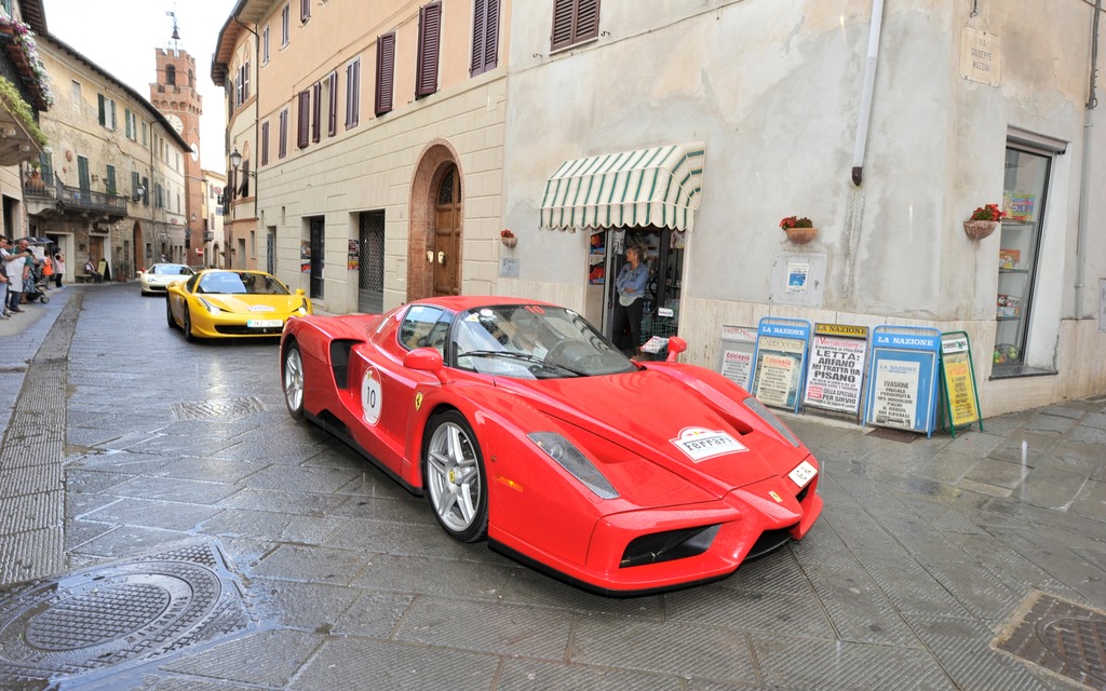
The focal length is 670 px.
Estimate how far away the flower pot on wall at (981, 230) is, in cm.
578.5
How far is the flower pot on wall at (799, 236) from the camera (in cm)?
642.6
